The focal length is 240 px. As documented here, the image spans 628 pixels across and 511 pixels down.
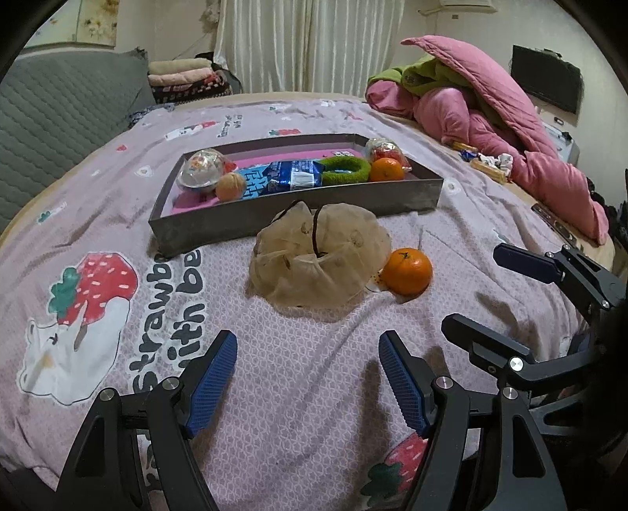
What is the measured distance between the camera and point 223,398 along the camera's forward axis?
105mm

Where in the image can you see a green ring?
(346, 171)

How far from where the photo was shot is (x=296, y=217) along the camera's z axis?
0.489 ft

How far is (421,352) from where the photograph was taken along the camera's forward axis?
0.425 feet

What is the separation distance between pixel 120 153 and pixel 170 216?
0.503 m

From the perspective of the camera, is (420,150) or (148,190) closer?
(148,190)

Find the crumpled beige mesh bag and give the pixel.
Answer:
[320, 256]

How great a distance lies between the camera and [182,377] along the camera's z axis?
0.072 metres

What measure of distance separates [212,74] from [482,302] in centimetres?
214.4

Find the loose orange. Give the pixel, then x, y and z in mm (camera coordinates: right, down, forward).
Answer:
(407, 270), at (65, 10, 161)

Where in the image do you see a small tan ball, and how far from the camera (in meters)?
(230, 187), 0.224 meters

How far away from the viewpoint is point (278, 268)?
0.152m

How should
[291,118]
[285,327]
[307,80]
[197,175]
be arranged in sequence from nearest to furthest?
[285,327]
[197,175]
[291,118]
[307,80]

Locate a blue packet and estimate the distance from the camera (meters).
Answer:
(292, 177), 0.221 meters

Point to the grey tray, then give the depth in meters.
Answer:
(222, 226), 0.189 meters

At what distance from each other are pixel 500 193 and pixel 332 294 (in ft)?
1.293

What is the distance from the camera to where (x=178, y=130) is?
20.80 inches

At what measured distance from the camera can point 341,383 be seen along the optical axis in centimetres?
11.6

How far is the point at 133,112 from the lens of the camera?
930 mm

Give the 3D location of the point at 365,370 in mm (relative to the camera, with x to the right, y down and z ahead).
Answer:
(29, 63, 121)

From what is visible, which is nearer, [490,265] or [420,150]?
[490,265]

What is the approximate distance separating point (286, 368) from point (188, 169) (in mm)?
225

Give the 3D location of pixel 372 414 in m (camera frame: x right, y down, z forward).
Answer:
(0.031, 0.082, 0.104)
